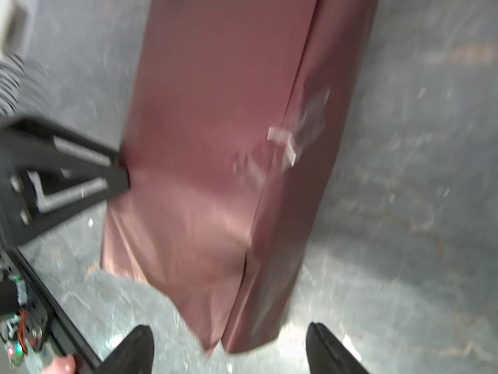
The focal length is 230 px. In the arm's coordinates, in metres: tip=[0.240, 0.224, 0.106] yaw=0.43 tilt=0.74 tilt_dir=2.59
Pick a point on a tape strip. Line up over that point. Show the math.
Tape strip: pixel (282, 140)
Where the gripper would land: (264, 307)
Offset right in the picture ≈ 0.019 m
Offset up in the picture ≈ 0.080 m
Picture right, in the arm's axes = (cos(yaw), sin(yaw)) = (cos(0.43), sin(0.43)) = (0.909, 0.417)
Picture up, in the arm's axes = (-sin(yaw), cos(yaw)) = (-0.417, 0.909)
Move = offset right · picture right + offset up · picture up = 0.019 · (0.909, 0.417) + 0.080 · (-0.417, 0.909) = (-0.016, 0.081) m
Goal = tip + move = (0.240, 0.224) + (-0.016, 0.081) = (0.224, 0.305) m
Distance to move = √((-0.016)² + 0.081²) = 0.083 m
Lined up to begin with (within 0.02 m)? 0.083 ≥ 0.02, so no
